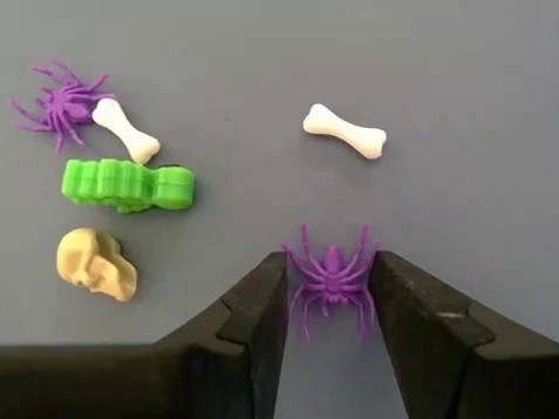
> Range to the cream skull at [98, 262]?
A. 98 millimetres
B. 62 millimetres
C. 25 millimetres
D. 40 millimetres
A.
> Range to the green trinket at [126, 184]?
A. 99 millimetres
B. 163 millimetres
A.
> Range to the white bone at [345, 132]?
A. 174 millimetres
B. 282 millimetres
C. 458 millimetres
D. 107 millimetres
D.
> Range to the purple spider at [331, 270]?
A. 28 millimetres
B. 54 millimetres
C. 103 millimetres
C.
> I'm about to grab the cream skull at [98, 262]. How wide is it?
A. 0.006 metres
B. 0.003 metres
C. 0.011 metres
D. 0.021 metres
D.
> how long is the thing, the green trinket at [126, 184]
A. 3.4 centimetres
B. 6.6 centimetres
A.
